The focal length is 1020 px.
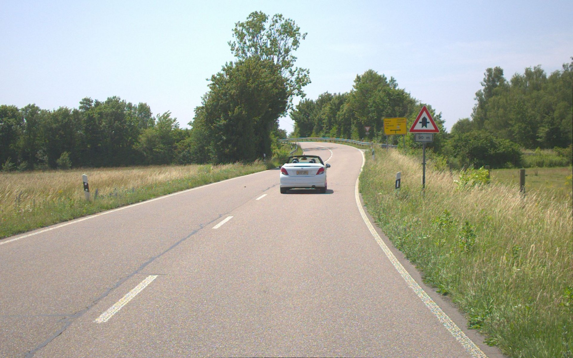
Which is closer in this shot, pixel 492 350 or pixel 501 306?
pixel 492 350

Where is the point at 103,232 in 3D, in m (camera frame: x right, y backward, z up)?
(-3.54, -20.00, -1.10)

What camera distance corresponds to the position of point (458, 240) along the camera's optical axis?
15.2 meters

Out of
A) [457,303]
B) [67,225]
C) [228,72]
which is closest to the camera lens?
[457,303]

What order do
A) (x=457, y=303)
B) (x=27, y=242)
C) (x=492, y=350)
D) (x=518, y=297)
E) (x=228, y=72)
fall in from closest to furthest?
(x=492, y=350), (x=518, y=297), (x=457, y=303), (x=27, y=242), (x=228, y=72)

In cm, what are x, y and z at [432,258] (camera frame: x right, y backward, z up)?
(202, -1398, -113)

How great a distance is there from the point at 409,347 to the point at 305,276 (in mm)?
4850

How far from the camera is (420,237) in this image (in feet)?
52.4

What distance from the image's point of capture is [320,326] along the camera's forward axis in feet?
30.8

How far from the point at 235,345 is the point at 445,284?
4.37 m

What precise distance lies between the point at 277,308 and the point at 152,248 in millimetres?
6516

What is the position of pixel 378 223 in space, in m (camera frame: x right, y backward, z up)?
(2.05, -22.26, -1.05)

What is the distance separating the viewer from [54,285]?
12080 mm

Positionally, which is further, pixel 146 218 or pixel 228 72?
pixel 228 72

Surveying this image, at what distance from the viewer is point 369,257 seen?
15.7 meters

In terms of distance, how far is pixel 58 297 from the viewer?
442 inches

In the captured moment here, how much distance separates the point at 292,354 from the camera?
7995mm

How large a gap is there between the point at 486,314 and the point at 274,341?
2.04 m

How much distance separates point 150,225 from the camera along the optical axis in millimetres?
22000

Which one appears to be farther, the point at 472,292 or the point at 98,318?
the point at 472,292

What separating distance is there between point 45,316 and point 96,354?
2090mm

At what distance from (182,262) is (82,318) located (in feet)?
16.9

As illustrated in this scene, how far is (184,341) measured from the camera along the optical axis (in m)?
8.54
